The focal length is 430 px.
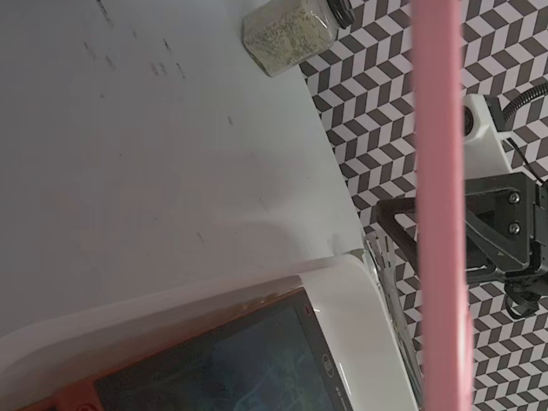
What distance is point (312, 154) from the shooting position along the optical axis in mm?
603

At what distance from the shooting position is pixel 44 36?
33.2cm

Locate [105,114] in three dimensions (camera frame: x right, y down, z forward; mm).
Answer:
(-103, -53, 341)

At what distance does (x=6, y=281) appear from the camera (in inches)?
10.12

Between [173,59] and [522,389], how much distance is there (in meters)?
0.687

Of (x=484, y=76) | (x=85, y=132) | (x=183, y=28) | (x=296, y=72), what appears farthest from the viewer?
(x=296, y=72)

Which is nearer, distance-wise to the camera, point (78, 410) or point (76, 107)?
point (78, 410)

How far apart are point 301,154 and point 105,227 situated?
30.9cm

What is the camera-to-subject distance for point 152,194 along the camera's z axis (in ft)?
1.128

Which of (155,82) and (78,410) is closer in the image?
(78,410)

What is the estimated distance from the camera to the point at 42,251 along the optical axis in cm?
27.6

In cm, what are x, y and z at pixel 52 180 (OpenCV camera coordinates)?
(-11.7, -1.0, 29.6)

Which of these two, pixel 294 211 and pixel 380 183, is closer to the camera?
pixel 294 211

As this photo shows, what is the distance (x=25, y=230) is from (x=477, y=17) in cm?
56.5

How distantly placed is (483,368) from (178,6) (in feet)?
2.139

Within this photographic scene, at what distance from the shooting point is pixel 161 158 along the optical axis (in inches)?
14.29

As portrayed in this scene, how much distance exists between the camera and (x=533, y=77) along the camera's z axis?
21.46 inches

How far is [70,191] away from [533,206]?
298mm

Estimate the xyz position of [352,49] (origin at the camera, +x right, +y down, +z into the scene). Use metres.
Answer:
(0.120, -0.213, 0.655)

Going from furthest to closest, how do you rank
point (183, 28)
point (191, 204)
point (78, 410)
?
point (183, 28) → point (191, 204) → point (78, 410)

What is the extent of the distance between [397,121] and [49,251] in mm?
495

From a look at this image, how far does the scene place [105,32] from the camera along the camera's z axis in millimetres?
371

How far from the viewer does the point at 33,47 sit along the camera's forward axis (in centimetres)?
32.3
